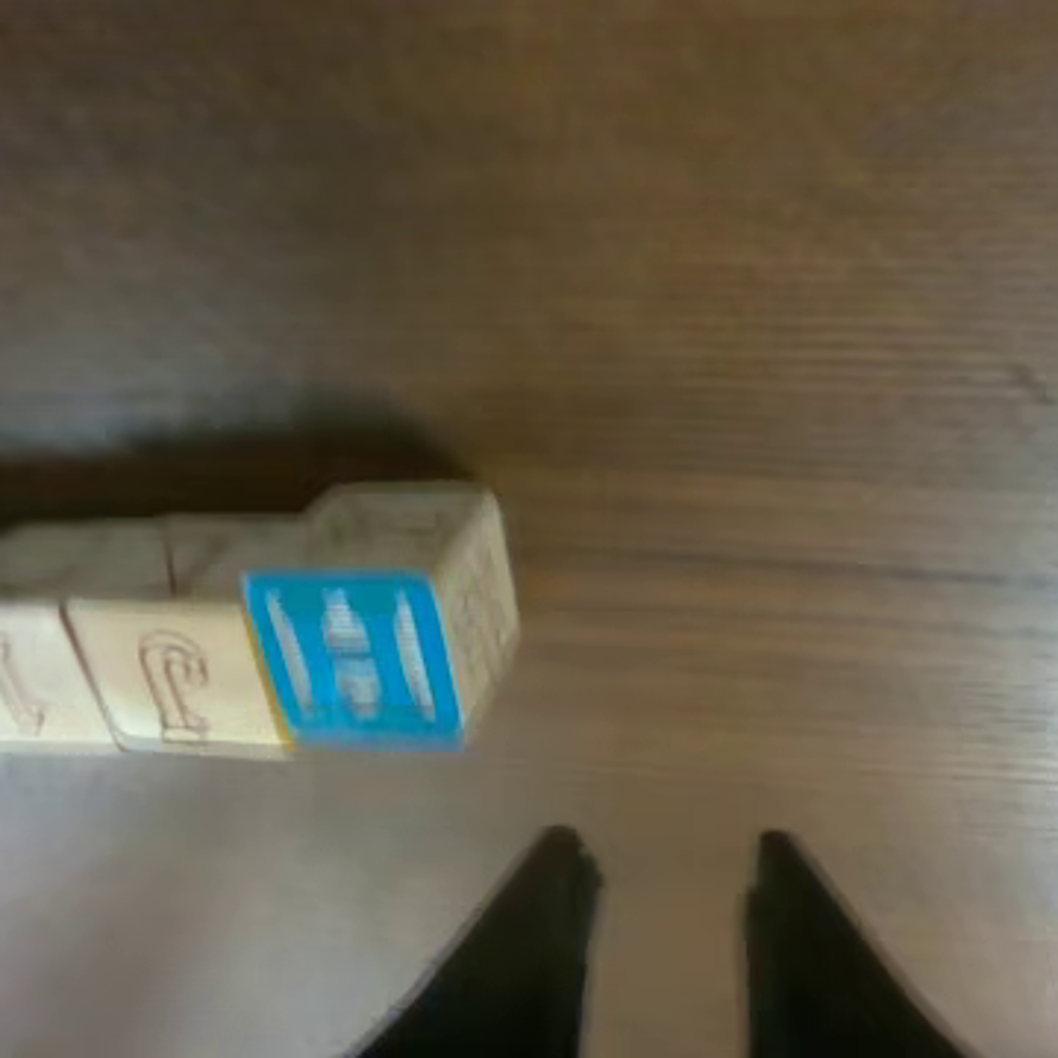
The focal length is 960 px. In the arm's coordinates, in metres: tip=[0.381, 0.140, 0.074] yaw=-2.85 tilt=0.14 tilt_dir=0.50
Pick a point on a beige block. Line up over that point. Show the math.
Beige block: at (171, 659)
Going straight down, the gripper lands at: (726, 517)
Gap right in the picture ≈ -0.091 m
Gap up in the picture ≈ -0.018 m
Picture right, in the arm's axes = (cos(yaw), sin(yaw)) = (cos(-2.85), sin(-2.85)) = (-0.958, -0.287)
Picture up, in the arm's axes = (-sin(yaw), cos(yaw)) = (0.287, -0.958)
Move = gap right × picture right + gap up × picture up = -0.091 × (-0.958, -0.287) + (-0.018) × (0.287, -0.958) = (0.082, 0.043) m
Target = tip + move = (0.381, 0.140) + (0.082, 0.043) = (0.463, 0.183) m
Distance to move = √(0.082² + 0.043²) = 0.093 m
Lined up to begin with (within 0.02 m)? 0.093 ≥ 0.02, so no
